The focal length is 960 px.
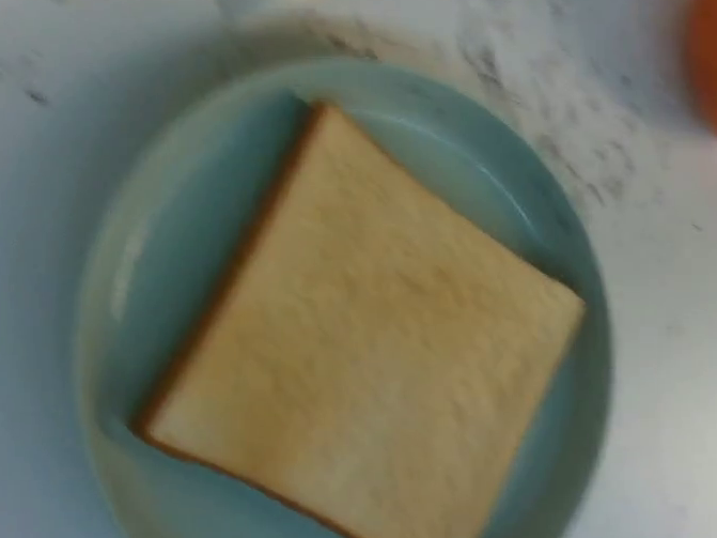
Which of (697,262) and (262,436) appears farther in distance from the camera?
(697,262)

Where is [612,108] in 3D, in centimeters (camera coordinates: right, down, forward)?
(10.7, -6.8, 40.0)

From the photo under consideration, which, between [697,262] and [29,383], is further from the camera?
[697,262]

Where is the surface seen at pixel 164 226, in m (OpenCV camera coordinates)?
(-0.056, -0.012, 0.293)

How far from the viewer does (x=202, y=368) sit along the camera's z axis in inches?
11.26

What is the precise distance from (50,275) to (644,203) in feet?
0.797

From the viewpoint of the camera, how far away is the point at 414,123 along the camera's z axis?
0.343 meters

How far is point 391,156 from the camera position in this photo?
32.1 cm

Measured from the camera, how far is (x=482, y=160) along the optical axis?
34.6cm

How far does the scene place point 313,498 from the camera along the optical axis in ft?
0.991

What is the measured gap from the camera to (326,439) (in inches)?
11.97

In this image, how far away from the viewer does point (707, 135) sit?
1.384ft

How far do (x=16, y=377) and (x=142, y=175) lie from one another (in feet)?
0.220

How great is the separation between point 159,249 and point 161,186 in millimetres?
19

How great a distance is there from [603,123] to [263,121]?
0.160 metres

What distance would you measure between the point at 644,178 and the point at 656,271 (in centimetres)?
4.1

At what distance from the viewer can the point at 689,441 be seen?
415mm

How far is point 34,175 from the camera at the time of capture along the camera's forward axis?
28.8 cm

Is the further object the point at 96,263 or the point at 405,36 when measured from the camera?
the point at 405,36

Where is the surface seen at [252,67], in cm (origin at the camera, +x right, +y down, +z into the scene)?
(-3.3, -6.4, 31.7)

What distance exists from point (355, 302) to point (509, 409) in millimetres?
71
